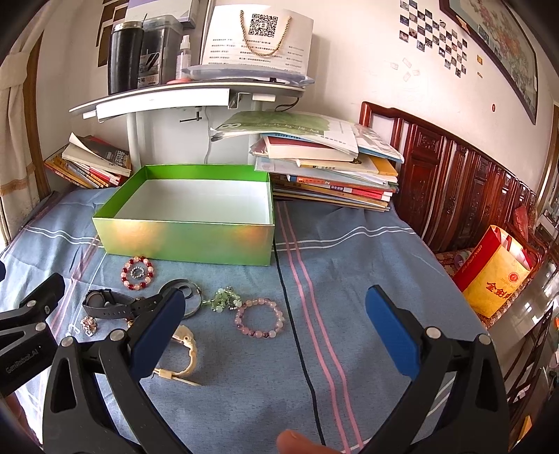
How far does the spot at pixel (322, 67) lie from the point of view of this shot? 48.2 cm
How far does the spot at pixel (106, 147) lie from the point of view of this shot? 45.2 cm
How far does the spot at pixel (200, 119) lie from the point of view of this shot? 52.8 cm
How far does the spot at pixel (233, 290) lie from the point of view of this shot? 26.3 cm
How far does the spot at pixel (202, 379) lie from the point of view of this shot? 16.3 cm
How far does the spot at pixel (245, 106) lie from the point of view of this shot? 50.3 cm
